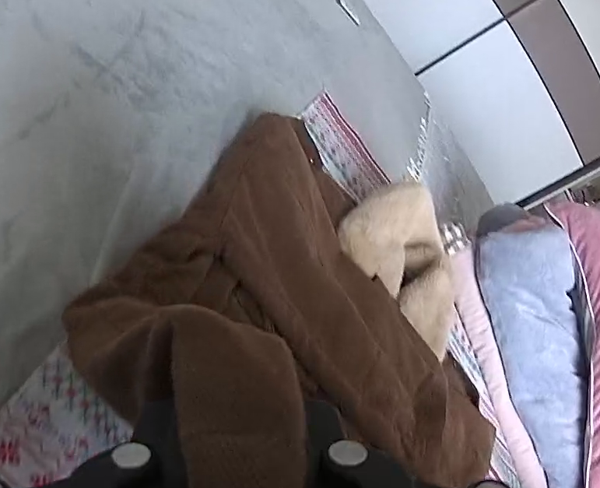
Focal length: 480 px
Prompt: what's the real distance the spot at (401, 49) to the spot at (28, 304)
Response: 2331 mm

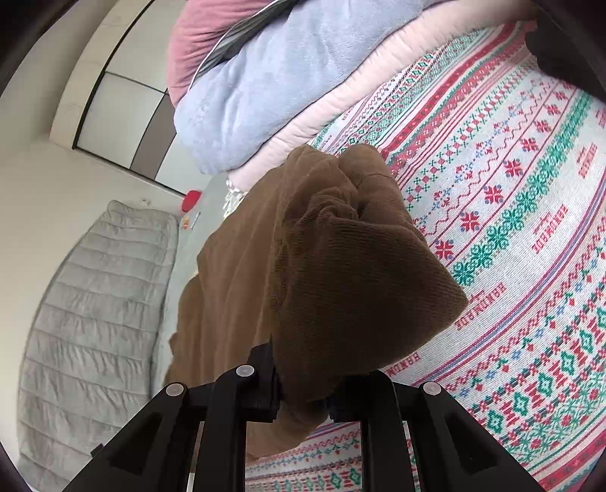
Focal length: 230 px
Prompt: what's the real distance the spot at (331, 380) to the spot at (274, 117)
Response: 381 mm

